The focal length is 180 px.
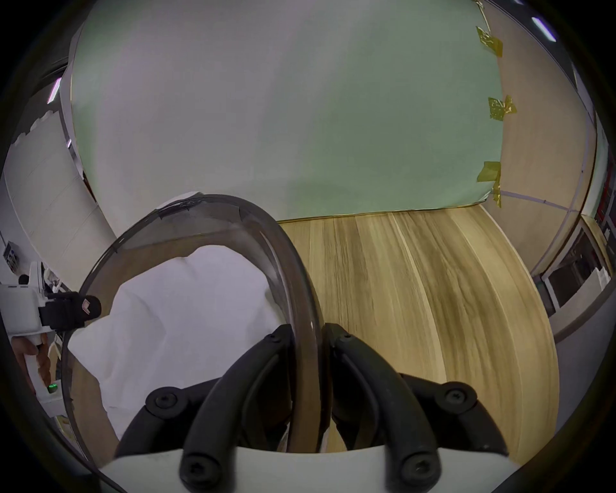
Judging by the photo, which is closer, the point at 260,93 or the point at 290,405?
the point at 290,405

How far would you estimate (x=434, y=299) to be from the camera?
213 millimetres

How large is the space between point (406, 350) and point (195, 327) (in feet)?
0.804

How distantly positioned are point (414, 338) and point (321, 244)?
0.210 meters

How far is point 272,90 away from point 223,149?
13.4 cm

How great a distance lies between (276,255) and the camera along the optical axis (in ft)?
0.399

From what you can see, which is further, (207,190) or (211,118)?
(207,190)

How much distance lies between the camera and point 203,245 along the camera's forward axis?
0.702 feet

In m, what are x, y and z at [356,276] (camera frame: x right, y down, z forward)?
(0.072, 0.044, 0.264)

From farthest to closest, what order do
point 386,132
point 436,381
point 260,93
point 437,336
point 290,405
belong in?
point 386,132 → point 260,93 → point 437,336 → point 436,381 → point 290,405

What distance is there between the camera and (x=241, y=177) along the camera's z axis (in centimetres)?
31.2

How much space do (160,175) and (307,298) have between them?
1.376 ft

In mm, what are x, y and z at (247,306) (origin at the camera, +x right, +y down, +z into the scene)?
(-59, 57, 164)

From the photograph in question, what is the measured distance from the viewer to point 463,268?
232 millimetres

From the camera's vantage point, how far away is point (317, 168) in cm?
30.2

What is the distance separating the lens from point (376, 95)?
213 millimetres

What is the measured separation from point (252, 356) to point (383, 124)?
342 millimetres

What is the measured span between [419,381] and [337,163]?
0.315 metres

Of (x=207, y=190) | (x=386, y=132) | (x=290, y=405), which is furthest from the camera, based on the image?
(x=207, y=190)

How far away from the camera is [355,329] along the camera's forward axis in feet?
0.689

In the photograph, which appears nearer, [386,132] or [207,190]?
[386,132]

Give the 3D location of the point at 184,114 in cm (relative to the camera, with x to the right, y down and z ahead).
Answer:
(-22.4, -24.1, 22.3)

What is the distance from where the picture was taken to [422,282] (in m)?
0.235
